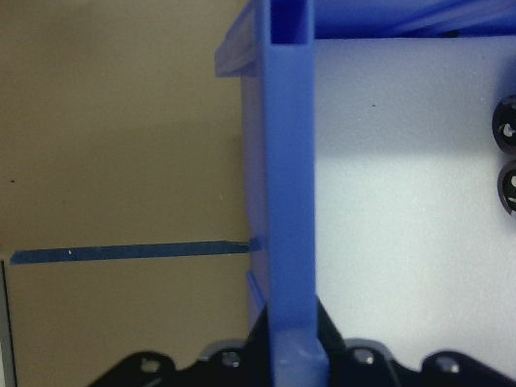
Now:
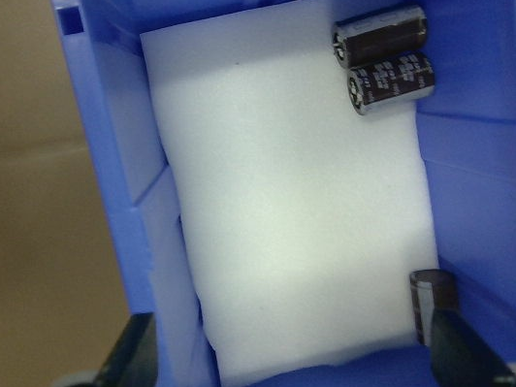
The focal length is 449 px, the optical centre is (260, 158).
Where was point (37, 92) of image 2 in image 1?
out of view
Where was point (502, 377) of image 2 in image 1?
on the gripper
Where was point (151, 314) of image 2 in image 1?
on the gripper
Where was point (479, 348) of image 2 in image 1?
on the gripper
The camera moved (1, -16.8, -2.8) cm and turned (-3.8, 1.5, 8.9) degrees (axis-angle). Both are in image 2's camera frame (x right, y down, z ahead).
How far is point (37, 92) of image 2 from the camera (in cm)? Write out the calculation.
Match in image 1: out of view, so can't triangulate
Depth: about 31.1 cm
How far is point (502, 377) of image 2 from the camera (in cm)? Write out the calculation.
Match in image 1: it moves with the camera, so can't triangulate
Depth: about 10.7 cm
